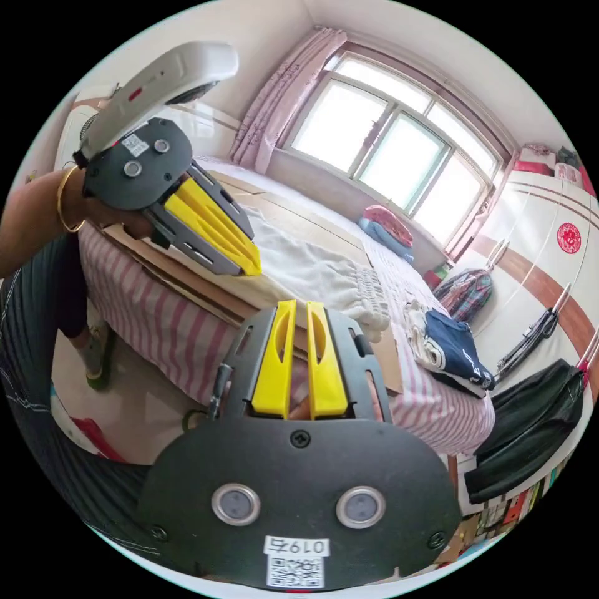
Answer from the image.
the spot at [435, 189] distance from viewpoint: 2.32 m
closer: the spot at [165, 338] or the spot at [385, 248]: the spot at [165, 338]
viewer distance to the spot at [390, 170]: 2.38 m
the spot at [381, 162] camera distance: 2.34 m
depth reading for the spot at [199, 324]: 0.31 m
distance from camera to the spot at [262, 157]: 2.25 m
